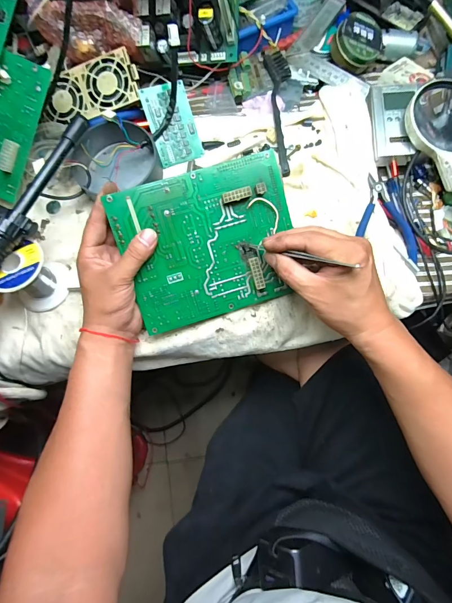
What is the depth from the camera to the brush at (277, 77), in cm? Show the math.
Edges: (269, 52), (288, 176)
Real size parallel to the image plane ≈ 16.9 cm
Apparent size = sqrt((288 - 269)^2 + (176 - 52)^2) = 125 px
Focal length ≈ 320 px
Depth = focal length * real size / apparent size = 320 * 16.9 / 125 = 43.3 cm
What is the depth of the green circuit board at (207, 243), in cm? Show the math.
Edges: (120, 253), (287, 206)
Real size parallel to the image plane ≈ 19.2 cm
Apparent size = sqrt((287 - 120)^2 + (253 - 206)^2) = 173 px
Depth = focal length * real size / apparent size = 320 * 19.2 / 173 = 35.5 cm
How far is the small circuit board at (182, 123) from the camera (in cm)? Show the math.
Edges: (158, 84), (182, 163)
Real size parallel to the image plane ≈ 11.0 cm
Apparent size = sqrt((182 - 158)^2 + (163 - 84)^2) = 83 px
Depth = focal length * real size / apparent size = 320 * 11.0 / 83 = 42.4 cm
